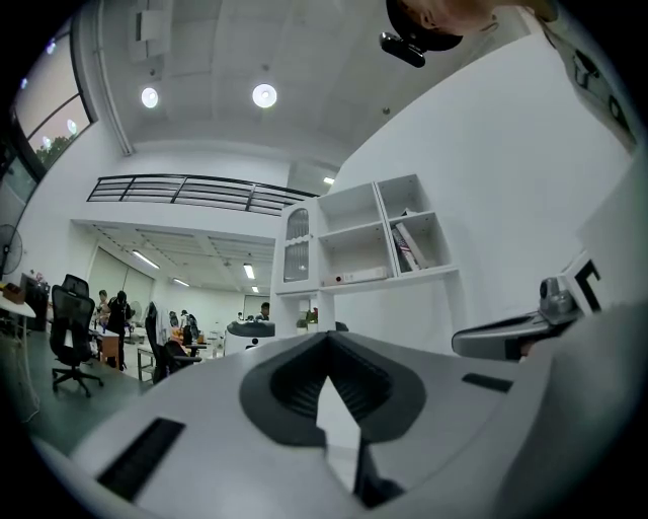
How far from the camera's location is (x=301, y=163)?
390.5cm

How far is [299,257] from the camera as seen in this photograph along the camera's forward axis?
0.921 m

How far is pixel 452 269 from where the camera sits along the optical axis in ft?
1.885

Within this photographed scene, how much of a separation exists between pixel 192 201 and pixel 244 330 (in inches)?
105.62

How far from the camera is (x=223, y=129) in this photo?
9.018ft

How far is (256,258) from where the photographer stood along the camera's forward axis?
11.504ft

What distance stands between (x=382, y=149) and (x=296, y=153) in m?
2.978

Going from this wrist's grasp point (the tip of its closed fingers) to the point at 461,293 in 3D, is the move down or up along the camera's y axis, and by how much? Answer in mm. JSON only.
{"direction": "down", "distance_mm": 111}

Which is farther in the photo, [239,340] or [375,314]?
[375,314]

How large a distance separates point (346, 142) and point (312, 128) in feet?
3.360

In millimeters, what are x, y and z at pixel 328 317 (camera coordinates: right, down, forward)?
(17, 338, 824)

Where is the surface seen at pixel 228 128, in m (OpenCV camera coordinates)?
(-2.432, -3.239, 2.773)

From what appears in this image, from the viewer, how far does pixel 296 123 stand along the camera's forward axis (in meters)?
3.111

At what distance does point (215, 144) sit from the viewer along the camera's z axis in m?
2.879

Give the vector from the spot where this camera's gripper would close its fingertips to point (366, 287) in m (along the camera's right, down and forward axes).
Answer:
(0.203, 0.103, 0.666)

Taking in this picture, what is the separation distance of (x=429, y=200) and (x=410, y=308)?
2.567ft

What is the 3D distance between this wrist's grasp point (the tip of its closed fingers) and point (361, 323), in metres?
1.660

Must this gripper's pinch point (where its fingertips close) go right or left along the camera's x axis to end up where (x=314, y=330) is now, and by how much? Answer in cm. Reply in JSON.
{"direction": "left", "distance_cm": 6.6}

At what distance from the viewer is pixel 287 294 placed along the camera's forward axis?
862mm

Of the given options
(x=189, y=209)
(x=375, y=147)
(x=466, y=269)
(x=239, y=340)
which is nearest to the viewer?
(x=466, y=269)

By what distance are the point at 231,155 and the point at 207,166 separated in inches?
28.92

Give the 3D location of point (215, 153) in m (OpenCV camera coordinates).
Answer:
(-2.777, -2.618, 2.930)

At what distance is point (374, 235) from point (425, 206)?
366 mm

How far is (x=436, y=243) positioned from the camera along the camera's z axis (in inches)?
29.48

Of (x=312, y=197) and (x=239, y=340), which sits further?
(x=312, y=197)

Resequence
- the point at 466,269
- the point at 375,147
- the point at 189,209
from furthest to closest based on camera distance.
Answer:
the point at 189,209 → the point at 375,147 → the point at 466,269

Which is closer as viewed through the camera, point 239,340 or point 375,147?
point 239,340
